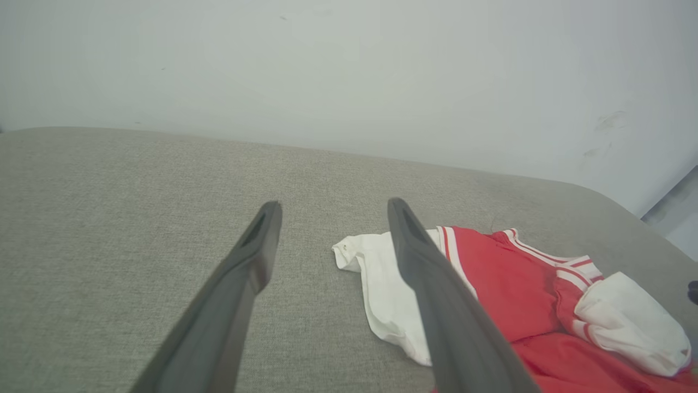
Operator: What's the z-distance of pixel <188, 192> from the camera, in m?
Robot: 0.277m
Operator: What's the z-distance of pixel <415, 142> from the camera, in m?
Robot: 0.619m
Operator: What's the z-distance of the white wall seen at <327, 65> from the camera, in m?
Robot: 0.498m
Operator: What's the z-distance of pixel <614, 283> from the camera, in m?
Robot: 0.226m
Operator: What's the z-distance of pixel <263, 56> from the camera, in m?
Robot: 0.475m
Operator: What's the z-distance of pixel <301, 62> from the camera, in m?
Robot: 0.489m
